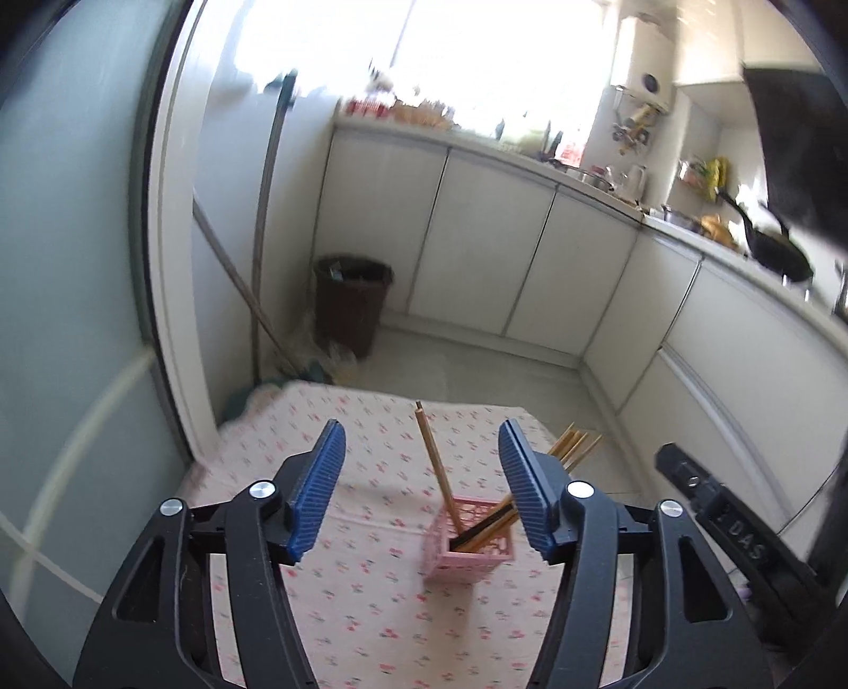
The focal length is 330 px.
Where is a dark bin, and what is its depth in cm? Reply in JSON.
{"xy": [351, 288], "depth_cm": 90.2}
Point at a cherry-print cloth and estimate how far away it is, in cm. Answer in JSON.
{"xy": [349, 613], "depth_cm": 25.8}
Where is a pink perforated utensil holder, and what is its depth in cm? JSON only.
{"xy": [443, 565], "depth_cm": 27.9}
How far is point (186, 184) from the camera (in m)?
0.238
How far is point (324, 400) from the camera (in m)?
0.533
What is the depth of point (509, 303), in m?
1.229
